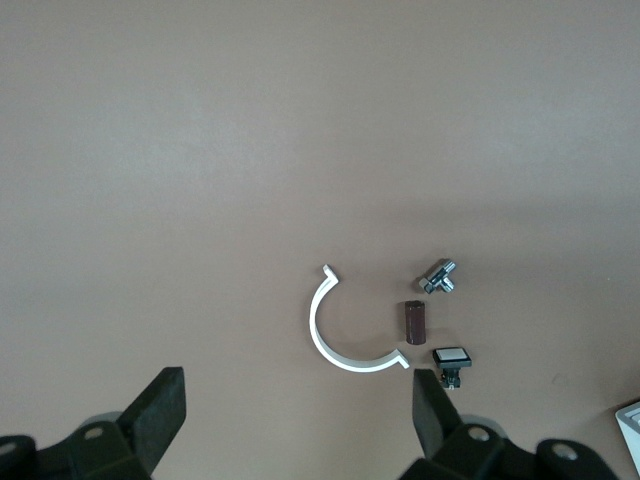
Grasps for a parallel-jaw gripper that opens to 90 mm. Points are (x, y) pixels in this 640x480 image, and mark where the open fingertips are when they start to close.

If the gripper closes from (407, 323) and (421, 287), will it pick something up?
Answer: No

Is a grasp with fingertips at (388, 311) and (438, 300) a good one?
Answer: Yes

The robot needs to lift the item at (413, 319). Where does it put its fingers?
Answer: [[398, 322], [429, 320]]

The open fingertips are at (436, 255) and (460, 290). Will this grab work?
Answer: Yes

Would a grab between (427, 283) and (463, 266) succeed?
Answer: No

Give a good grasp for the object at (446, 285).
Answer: [[428, 264], [452, 293]]

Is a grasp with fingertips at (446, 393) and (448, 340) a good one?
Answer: Yes

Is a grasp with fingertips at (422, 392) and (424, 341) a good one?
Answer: No

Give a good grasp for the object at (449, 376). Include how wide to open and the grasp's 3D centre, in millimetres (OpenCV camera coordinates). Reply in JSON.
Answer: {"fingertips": [[435, 376], [473, 353]], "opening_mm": 70, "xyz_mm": [206, 189, 604]}

